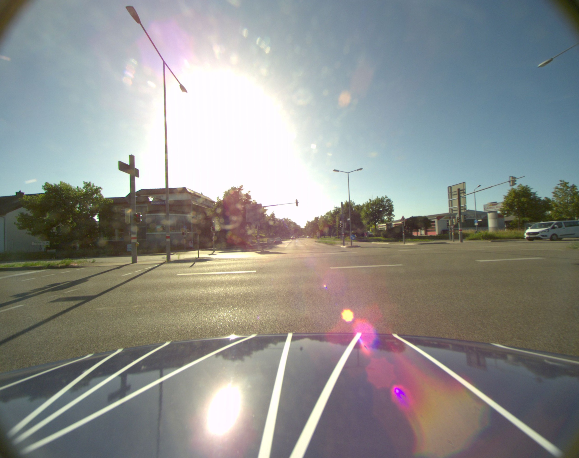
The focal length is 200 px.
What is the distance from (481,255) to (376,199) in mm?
44172

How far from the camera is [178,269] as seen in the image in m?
9.54

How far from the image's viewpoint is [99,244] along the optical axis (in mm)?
33013

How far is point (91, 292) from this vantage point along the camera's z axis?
6.22 meters

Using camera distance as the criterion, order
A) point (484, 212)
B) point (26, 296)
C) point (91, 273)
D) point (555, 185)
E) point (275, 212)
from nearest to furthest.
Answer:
point (26, 296), point (91, 273), point (555, 185), point (484, 212), point (275, 212)

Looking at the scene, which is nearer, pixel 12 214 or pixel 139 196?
pixel 12 214

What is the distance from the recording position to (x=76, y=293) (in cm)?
611

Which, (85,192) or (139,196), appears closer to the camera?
(85,192)

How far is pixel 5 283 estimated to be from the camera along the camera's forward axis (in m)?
7.84

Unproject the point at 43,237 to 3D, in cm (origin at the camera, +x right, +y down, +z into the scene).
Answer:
(-4092, 97, 3367)

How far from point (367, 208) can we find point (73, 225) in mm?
58828

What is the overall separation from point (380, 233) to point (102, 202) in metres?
56.6

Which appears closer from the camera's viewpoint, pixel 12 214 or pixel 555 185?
pixel 12 214

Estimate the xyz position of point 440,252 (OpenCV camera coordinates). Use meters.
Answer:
(9.93, 1.39, 13.50)

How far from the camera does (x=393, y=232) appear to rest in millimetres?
44688

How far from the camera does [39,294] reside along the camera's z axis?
6185 mm

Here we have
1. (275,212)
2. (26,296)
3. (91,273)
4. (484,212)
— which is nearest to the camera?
(26,296)

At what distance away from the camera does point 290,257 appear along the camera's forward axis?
13619mm

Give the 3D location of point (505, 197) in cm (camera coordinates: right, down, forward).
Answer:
(3623, -563, 3428)

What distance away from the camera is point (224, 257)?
15177 mm

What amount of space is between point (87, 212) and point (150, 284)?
109 feet

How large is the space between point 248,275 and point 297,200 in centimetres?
1866

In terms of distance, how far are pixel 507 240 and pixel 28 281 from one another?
1536 inches
